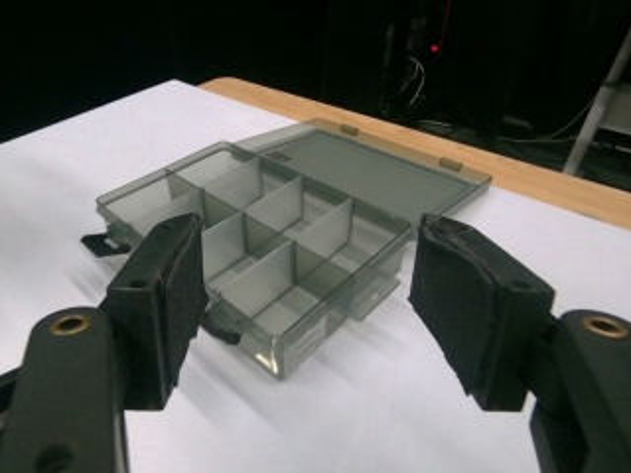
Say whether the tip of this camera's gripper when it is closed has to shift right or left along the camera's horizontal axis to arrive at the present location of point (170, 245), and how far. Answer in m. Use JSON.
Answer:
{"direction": "left", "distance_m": 0.027}

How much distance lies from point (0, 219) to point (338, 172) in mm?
314

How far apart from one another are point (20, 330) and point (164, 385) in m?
0.257

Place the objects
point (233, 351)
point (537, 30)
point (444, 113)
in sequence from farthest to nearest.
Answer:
point (444, 113) > point (537, 30) > point (233, 351)

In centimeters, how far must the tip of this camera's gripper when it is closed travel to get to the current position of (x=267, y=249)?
19.2

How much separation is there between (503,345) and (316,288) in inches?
8.22

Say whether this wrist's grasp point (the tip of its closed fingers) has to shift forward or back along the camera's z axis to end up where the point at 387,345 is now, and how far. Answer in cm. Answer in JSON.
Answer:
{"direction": "forward", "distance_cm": 15.1}

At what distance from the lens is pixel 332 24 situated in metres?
1.408

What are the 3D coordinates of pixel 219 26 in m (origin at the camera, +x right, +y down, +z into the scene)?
(-0.272, -0.596, 1.190)

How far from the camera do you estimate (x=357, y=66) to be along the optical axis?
5.195 ft

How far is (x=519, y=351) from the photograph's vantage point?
7.8 cm

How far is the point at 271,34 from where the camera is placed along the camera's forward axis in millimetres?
1310

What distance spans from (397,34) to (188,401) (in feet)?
6.084

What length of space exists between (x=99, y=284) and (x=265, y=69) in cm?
120.3

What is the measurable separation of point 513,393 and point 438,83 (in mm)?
2037

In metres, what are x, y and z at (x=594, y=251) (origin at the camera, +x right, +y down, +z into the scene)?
(0.203, 0.011, 0.333)

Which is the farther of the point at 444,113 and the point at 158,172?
the point at 444,113

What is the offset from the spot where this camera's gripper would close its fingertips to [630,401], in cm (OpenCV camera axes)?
(4.1, 1.4, -5.6)

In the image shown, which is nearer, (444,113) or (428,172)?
(428,172)

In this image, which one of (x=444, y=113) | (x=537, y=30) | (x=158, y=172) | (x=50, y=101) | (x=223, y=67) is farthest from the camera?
(x=444, y=113)

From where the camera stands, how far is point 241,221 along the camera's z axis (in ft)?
0.987

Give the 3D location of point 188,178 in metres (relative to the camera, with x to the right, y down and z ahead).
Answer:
(-0.110, -0.050, 0.361)

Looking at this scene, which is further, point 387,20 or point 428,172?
point 387,20

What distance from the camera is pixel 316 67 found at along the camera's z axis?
4.953ft

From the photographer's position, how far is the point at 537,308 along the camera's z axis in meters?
0.075

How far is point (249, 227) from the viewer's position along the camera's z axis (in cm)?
30.3

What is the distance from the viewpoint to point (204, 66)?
3.975 feet
